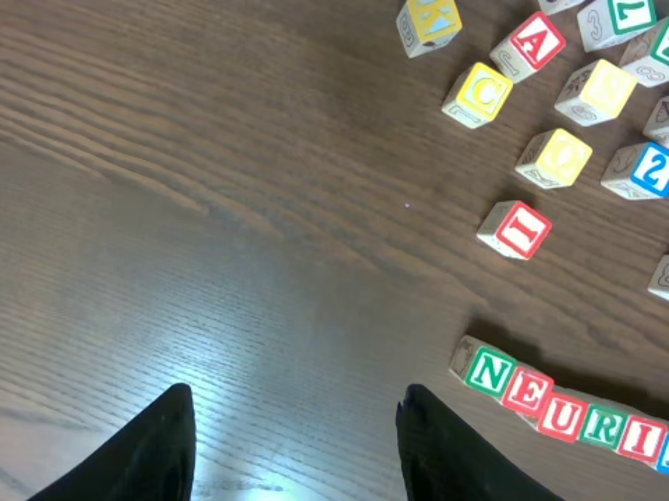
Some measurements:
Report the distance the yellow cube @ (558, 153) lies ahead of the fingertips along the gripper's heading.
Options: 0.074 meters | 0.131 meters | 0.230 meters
0.230 meters
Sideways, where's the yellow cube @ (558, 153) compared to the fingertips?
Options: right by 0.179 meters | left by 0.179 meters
right by 0.179 meters
